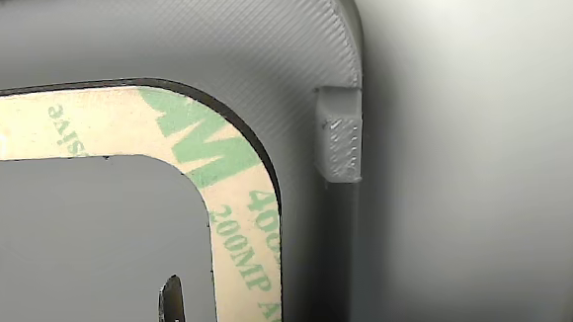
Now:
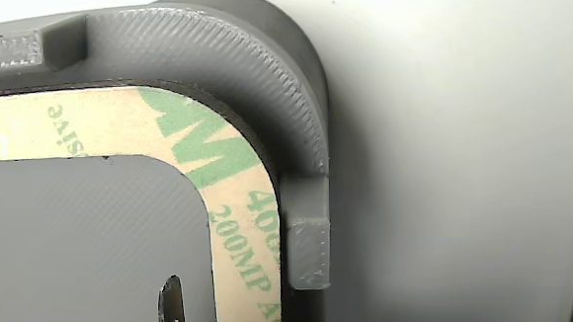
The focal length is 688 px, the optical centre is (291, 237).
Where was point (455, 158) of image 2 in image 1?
[480, 100]
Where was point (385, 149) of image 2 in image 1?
[415, 89]
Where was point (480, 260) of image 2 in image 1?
[503, 200]
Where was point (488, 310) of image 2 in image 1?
[511, 250]
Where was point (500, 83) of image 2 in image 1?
[521, 32]
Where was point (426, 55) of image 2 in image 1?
[453, 4]
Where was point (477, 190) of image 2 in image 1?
[501, 131]
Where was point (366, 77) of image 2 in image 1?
[398, 21]
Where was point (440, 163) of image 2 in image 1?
[466, 104]
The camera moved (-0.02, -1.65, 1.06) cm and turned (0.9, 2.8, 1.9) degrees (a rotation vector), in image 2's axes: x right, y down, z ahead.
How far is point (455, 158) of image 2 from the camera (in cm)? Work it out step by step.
Same point in image 1: (480, 100)
Lens distortion: too large to triangulate
Depth ~ 17.6 cm
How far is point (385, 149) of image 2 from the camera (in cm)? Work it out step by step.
Same point in image 1: (415, 89)
Lens distortion: too large to triangulate
Depth ~ 17.6 cm
